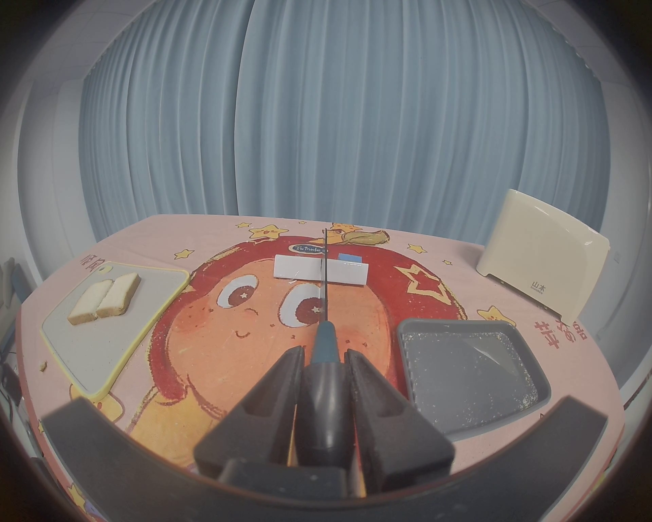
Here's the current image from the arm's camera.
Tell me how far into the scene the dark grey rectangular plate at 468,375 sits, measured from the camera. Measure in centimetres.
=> 10.6
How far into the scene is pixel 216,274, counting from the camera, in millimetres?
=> 215
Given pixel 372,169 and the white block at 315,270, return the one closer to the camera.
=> white block at 315,270
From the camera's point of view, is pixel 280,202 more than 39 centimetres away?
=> yes
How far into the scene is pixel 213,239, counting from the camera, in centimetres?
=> 30.9
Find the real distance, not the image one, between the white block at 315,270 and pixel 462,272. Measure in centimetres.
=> 25.3
